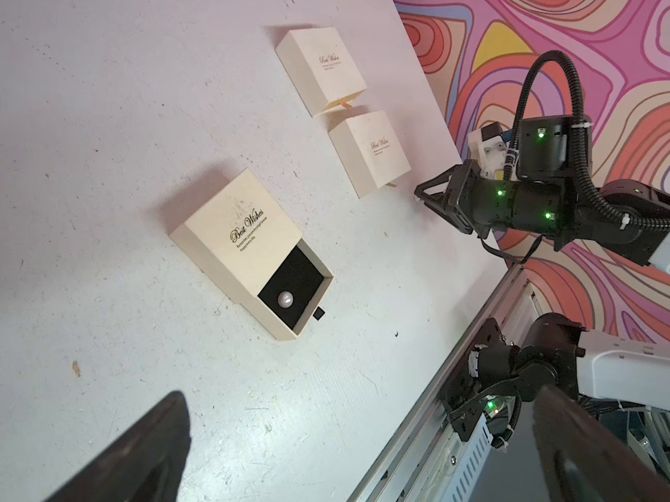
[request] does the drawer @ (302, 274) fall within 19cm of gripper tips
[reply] nope
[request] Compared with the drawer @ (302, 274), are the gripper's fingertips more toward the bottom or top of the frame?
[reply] bottom
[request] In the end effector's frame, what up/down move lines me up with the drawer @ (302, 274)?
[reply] 11.0cm down
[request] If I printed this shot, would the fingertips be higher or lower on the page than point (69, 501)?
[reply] higher
